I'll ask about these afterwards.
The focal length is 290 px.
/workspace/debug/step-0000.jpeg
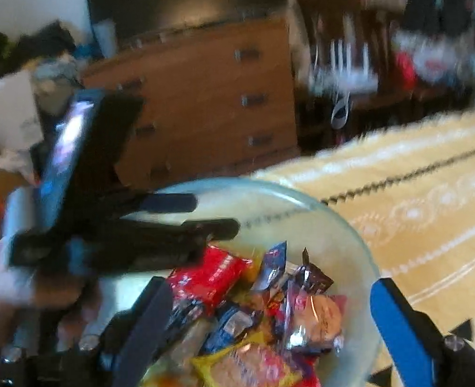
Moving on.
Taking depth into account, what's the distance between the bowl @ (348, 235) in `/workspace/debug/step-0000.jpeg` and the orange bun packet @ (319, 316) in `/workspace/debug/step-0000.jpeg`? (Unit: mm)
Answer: 99
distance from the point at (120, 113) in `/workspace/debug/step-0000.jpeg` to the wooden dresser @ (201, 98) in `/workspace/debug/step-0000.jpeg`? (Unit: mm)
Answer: 975
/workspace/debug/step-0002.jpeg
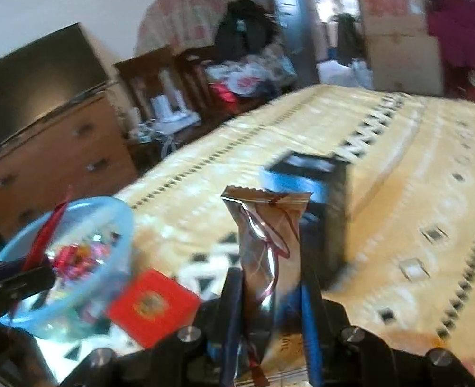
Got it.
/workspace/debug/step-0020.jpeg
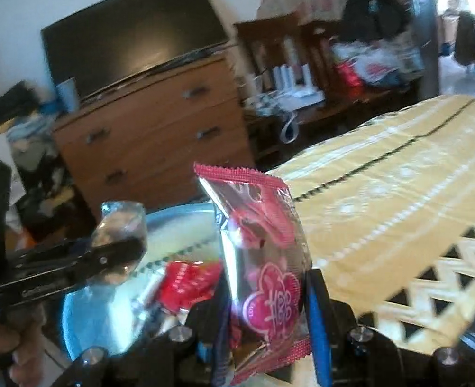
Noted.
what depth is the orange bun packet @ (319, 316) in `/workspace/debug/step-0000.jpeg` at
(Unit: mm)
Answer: 280
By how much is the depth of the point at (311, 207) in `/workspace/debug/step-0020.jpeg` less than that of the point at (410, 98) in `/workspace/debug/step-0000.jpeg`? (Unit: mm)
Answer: 628
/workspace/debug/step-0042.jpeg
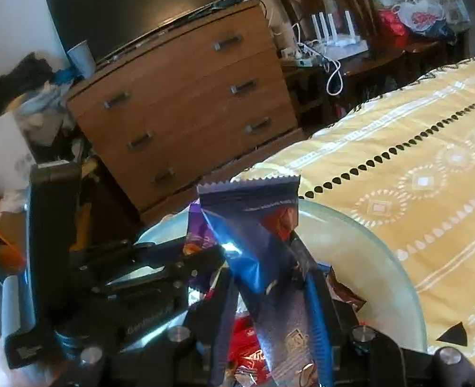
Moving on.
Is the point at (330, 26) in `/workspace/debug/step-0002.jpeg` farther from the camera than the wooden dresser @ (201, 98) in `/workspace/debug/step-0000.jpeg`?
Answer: yes
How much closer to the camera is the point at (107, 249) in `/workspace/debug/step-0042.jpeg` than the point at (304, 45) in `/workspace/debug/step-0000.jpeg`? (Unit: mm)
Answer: 1137
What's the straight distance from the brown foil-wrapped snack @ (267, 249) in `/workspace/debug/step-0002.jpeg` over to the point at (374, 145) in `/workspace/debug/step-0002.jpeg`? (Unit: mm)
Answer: 732
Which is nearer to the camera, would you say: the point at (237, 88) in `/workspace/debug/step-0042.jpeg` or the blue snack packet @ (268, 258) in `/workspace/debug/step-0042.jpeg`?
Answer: blue snack packet @ (268, 258) in `/workspace/debug/step-0042.jpeg`
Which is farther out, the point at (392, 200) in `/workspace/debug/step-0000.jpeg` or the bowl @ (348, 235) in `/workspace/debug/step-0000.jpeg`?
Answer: point at (392, 200) in `/workspace/debug/step-0000.jpeg`
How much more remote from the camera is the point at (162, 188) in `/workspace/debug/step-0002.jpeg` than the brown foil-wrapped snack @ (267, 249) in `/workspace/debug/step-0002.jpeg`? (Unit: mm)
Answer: 685
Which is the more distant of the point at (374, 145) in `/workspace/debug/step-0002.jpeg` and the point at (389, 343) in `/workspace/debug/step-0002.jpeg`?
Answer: point at (374, 145) in `/workspace/debug/step-0002.jpeg`
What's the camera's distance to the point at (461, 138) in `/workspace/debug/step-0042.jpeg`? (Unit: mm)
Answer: 442
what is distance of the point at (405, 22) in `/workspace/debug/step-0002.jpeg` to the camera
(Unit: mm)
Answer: 1178
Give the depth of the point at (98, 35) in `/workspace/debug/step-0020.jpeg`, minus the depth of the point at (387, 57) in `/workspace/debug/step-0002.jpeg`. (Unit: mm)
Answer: -206
